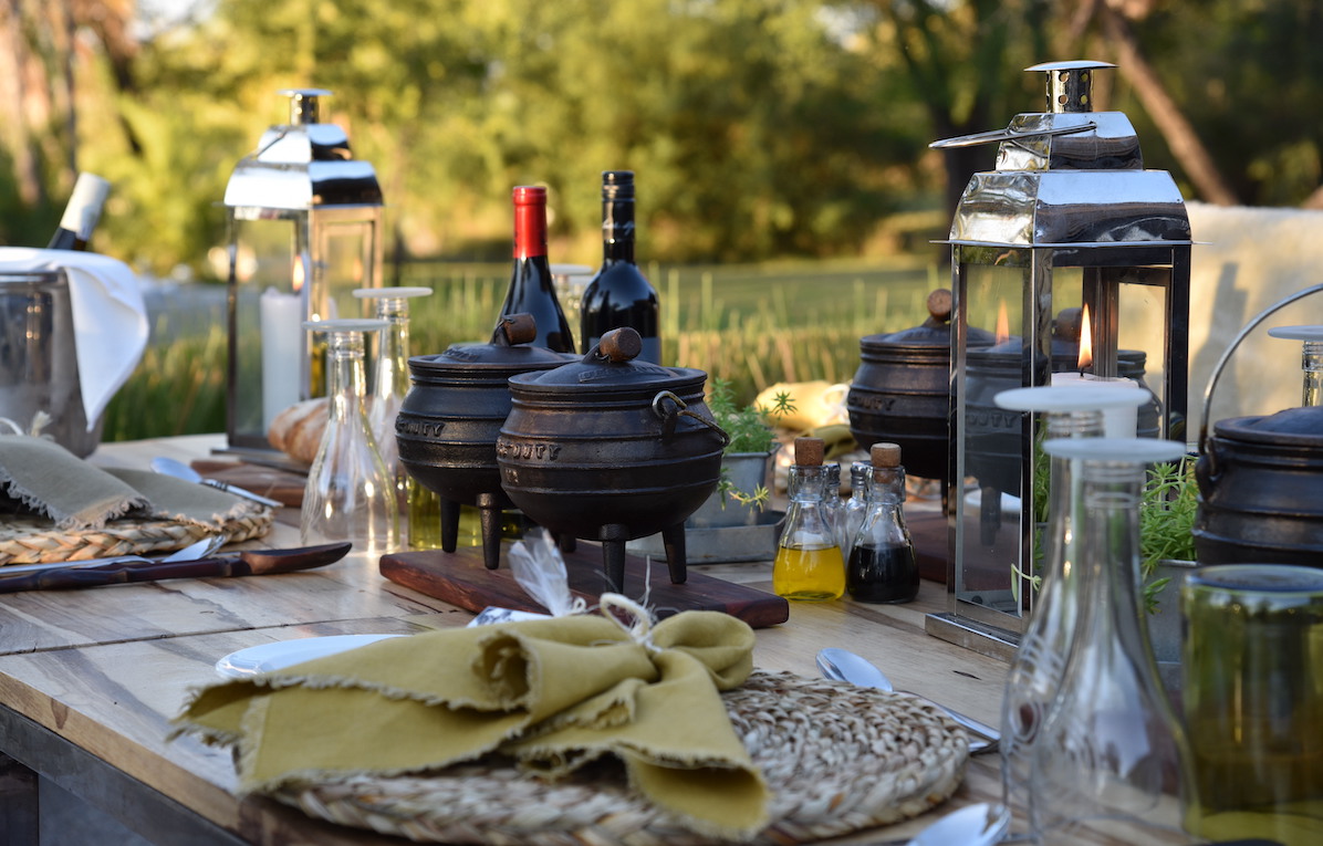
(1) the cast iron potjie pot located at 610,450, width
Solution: approx. 0.17 m
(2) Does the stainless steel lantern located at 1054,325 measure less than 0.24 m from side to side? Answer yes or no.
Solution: yes
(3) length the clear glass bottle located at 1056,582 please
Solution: approx. 0.26 m
